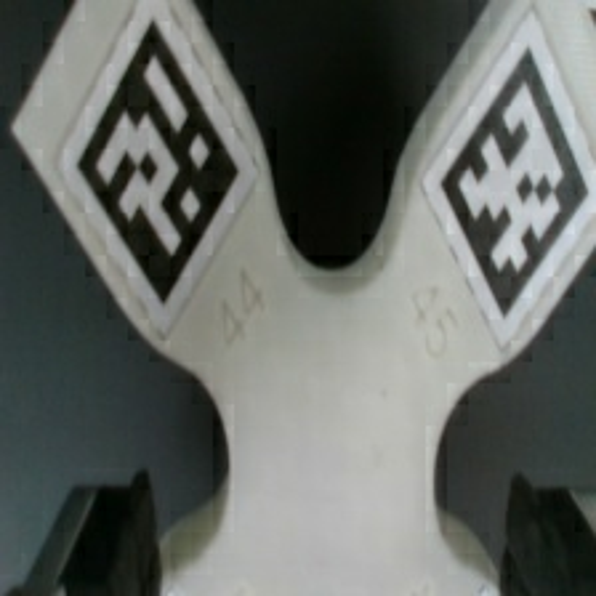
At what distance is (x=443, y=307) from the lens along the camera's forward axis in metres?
0.079

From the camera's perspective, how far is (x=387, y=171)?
4.27 inches

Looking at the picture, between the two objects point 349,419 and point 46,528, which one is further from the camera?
point 46,528

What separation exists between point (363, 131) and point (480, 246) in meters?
0.038

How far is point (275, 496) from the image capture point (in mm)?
84

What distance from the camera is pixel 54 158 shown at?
2.92 inches

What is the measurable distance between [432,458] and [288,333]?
32 millimetres

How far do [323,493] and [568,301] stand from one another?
0.270ft

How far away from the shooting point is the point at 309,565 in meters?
0.086

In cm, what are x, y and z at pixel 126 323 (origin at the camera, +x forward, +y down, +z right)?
(11.6, 0.5, -4.8)

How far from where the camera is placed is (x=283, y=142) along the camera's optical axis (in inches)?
4.22

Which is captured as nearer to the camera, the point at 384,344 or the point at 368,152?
the point at 384,344

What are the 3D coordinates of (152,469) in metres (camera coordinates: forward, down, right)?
(0.123, 0.029, -0.043)

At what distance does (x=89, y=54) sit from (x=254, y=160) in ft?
0.097

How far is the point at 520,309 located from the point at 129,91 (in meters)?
0.075

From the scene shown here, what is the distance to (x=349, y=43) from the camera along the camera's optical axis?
10.4cm

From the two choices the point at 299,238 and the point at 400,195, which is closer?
the point at 400,195

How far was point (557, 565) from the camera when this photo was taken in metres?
0.069

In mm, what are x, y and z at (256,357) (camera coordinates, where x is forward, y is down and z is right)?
(80, 7, -9)

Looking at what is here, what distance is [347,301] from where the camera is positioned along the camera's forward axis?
3.11 inches

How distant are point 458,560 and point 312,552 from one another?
30 millimetres
